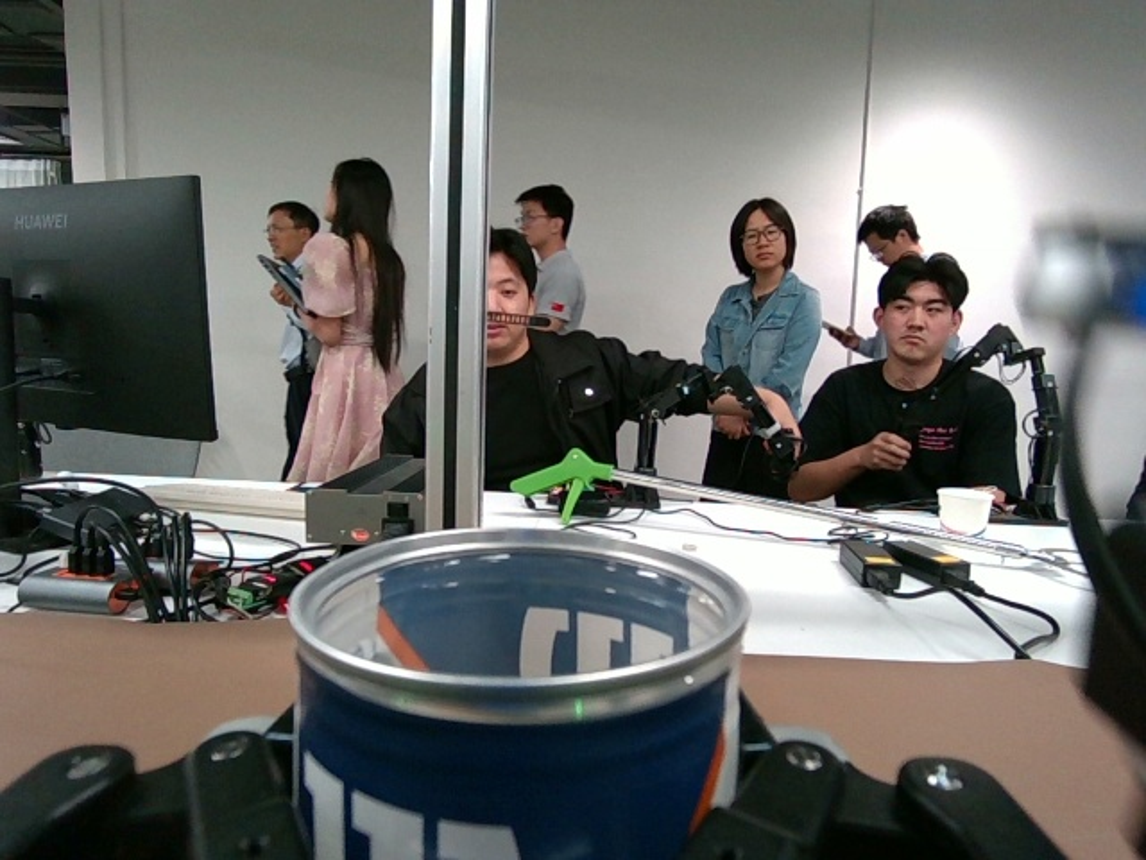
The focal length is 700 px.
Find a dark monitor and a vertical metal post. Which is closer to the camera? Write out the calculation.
Dark monitor: at (101, 258), depth ≈ 84.2 cm
Vertical metal post: at (448, 287), depth ≈ 52.6 cm
Compare the depths: 52.6 < 84.2
Closer: vertical metal post
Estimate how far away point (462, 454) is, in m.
0.54
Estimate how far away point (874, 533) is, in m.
1.01
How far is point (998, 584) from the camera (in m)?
0.82
